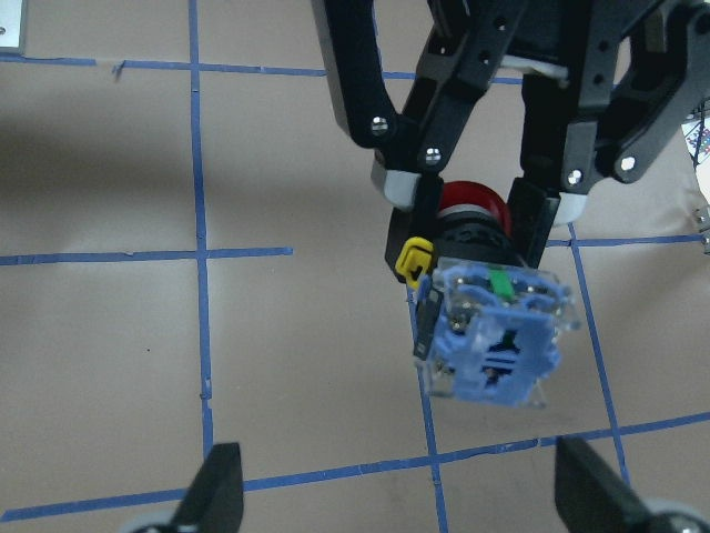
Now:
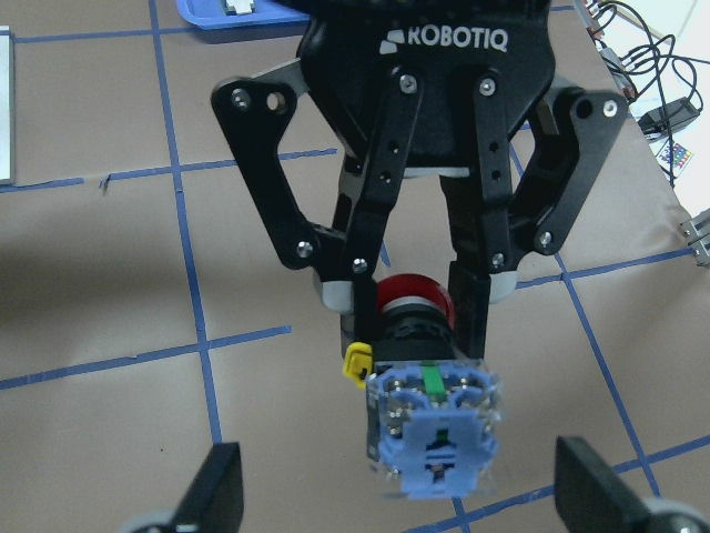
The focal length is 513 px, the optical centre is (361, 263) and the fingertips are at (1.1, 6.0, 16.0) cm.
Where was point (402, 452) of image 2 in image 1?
[463, 349]
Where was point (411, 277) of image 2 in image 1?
[474, 185]
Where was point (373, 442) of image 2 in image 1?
[423, 339]
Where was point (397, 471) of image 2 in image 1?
[449, 369]
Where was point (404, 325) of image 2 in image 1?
[466, 230]
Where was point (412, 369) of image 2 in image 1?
[478, 269]
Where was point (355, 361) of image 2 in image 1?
[412, 257]
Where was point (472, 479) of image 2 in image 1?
[525, 390]
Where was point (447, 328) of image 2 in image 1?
[509, 240]
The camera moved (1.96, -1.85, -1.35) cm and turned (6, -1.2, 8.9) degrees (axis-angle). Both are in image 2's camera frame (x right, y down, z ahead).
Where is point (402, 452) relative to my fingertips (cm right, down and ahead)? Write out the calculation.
In image 1: (463, 349)
Lens distortion: small
With the camera's turn undone = (463, 349) rotated by (-6, 1.2, -8.9) degrees = (493, 387)
Disparity in x = 493 - 402 = 91 px
Pixels from centre = 493 - 361 = 132 px
Depth = (focal length * move right - pixels from centre * move ahead) / disparity = (513 * 1.96 - 132 * (-1.35)) / 91 = (1005.48 - (-178.2)) / 91 = 1183.68 / 91 = 13.0 cm
Right of the camera = (x - centre x) * depth / focal length = (402 - 361) * 13.0 / 513 = 1.0 cm
Down from the camera = (y - centre y) * depth / focal length = (452 - 263) * 13.0 / 513 = 4.8 cm
Offset = (right, down, depth) - fingertips = (1.0, 4.8, 13.0) - (1.1, 6.0, 16.0) = (-0.1, -1.2, -3.0) cm
Between the fingers? maybe
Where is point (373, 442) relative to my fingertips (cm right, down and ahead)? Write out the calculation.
In image 1: (423, 339)
Lens distortion: small
With the camera's turn undone = (423, 339) rotated by (-6, 1.2, -8.9) degrees = (451, 383)
Disparity in x = 451 - 373 = 78 px
Pixels from centre = 451 - 361 = 90 px
Depth = (focal length * move right - pixels from centre * move ahead) / disparity = (513 * 1.96 - 90 * (-1.35)) / 78 = (1005.48 - (-121.5)) / 78 = 1126.98 / 78 = 14.4 cm
Right of the camera = (x - centre x) * depth / focal length = (373 - 361) * 14.4 / 513 = 0.3 cm
Down from the camera = (y - centre y) * depth / focal length = (442 - 263) * 14.4 / 513 = 5.0 cm
Offset = (right, down, depth) - fingertips = (0.3, 5.0, 14.4) - (1.1, 6.0, 16.0) = (-0.8, -1.0, -1.6) cm
Between the fingers? maybe
